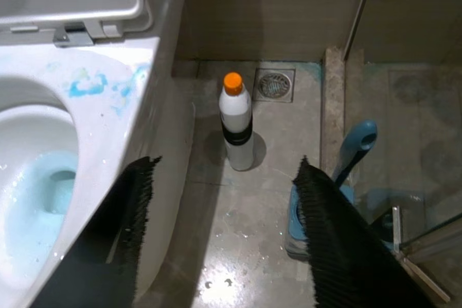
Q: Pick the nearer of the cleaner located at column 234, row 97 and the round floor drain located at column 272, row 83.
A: The cleaner
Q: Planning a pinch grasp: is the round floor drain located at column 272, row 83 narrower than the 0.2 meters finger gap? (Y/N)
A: Y
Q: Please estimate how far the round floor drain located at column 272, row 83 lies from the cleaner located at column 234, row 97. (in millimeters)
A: 389 millimeters
